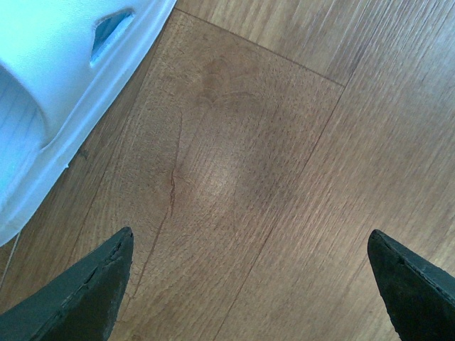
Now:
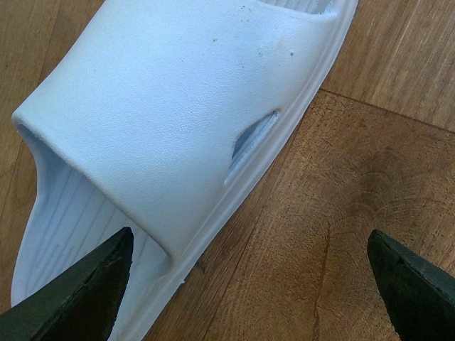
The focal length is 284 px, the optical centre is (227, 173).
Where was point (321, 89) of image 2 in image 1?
[177, 8]
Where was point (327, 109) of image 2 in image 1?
[181, 25]
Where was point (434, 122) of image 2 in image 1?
[250, 38]
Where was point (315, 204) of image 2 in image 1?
[171, 98]
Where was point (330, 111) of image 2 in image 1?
[183, 26]
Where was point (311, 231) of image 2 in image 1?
[169, 120]
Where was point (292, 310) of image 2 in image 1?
[155, 182]
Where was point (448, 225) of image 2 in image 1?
[257, 110]
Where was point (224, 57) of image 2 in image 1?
out of view
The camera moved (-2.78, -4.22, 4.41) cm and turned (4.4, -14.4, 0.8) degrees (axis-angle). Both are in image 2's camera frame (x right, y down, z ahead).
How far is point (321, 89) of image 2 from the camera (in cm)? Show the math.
Match in image 1: (177, 8)
Lens distortion: small
Corrected for the turn = (177, 8) rotated by (-4.4, 14.4, -0.8) degrees = (247, 38)
Parallax in x = 247 − 321 = -74 px
Pixels from centre = 247 − 227 = 20 px
Depth = (focal length × move right − pixels from centre × move ahead) / parallax = (284 × (-2.78) − 20 × 4.41) / (-74) = (-789.52 − 88.2) / (-74) = -877.72 / (-74) = 11.9 cm
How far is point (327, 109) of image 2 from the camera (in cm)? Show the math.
Match in image 1: (181, 25)
Lens distortion: small
Corrected for the turn = (181, 25) rotated by (-4.4, 14.4, -0.8) degrees = (251, 53)
Parallax in x = 251 − 327 = -76 px
Pixels from centre = 251 − 227 = 24 px
Depth = (focal length × move right − pixels from centre × move ahead) / parallax = (284 × (-2.78) − 24 × 4.41) / (-76) = (-789.52 − 105.84) / (-76) = -895.36 / (-76) = 11.8 cm
